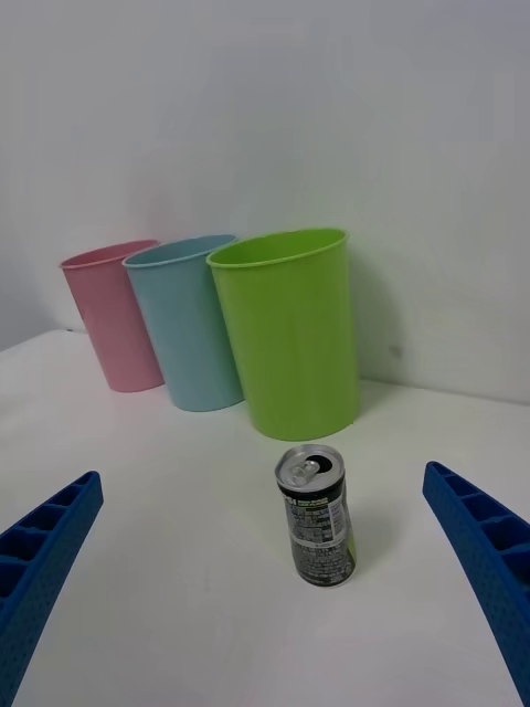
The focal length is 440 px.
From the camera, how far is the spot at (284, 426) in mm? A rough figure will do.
About 519 mm.
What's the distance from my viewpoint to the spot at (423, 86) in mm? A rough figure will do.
The camera is 426 mm from the spot at (423, 86).
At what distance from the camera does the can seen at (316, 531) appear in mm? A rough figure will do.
Somewhere near 315 mm.
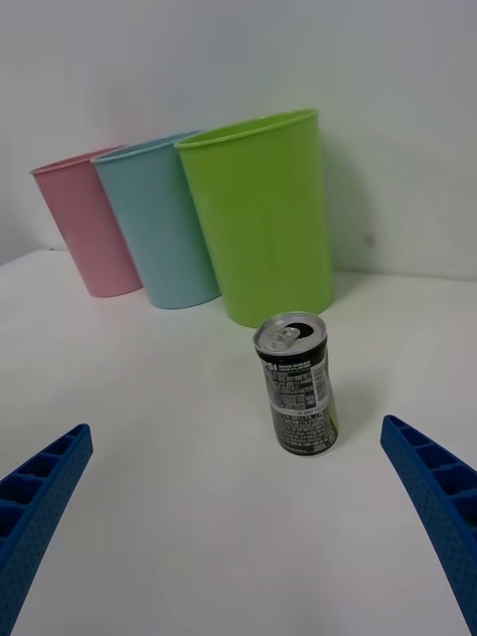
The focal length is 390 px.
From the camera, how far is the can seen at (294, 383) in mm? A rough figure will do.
About 267 mm.
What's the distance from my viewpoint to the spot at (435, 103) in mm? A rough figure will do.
The camera is 401 mm from the spot at (435, 103).
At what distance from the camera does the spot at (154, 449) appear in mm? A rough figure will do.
Somewhere near 348 mm.
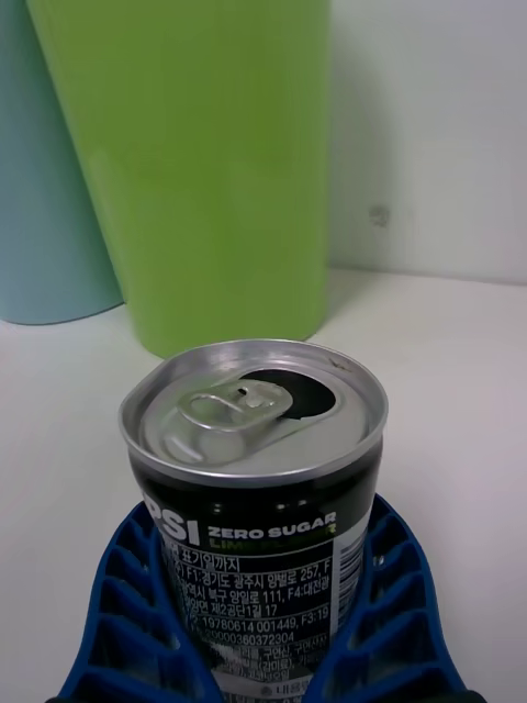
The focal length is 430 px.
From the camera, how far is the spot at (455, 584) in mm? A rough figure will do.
About 154 mm.
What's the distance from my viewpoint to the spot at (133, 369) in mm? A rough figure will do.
The camera is 283 mm from the spot at (133, 369).
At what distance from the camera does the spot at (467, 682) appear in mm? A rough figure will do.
Somewhere near 130 mm.
